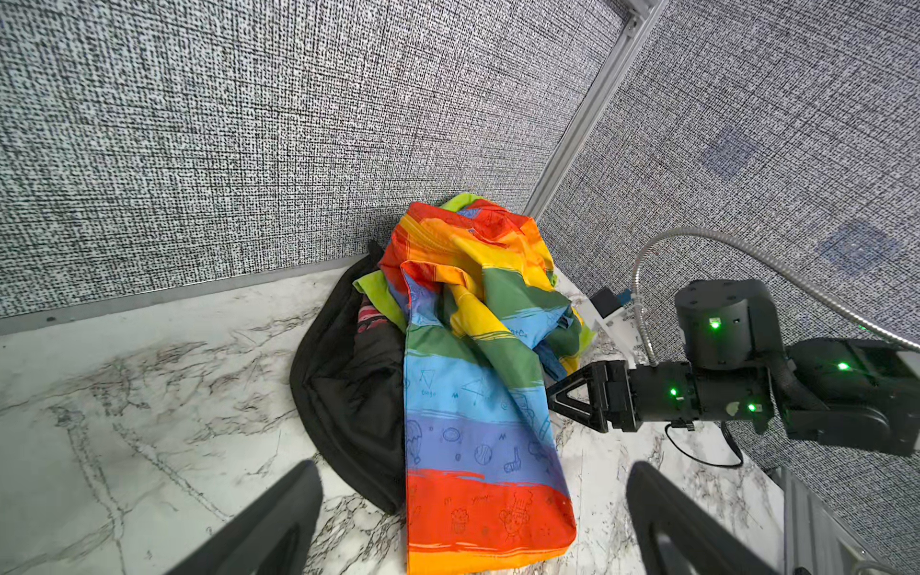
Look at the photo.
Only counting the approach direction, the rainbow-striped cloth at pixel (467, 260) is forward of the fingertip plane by 30.9 centimeters.
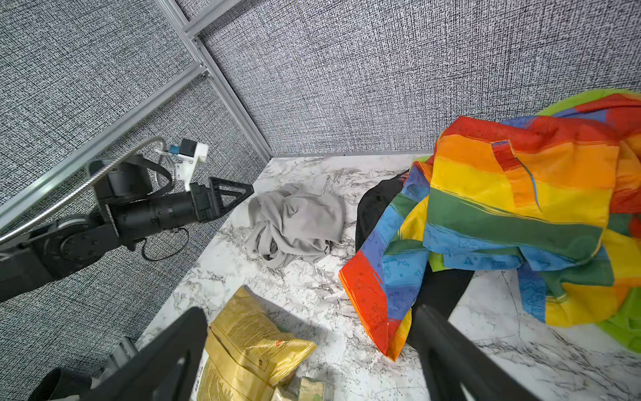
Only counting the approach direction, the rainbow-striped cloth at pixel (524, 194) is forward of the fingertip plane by 21.2 centimeters.
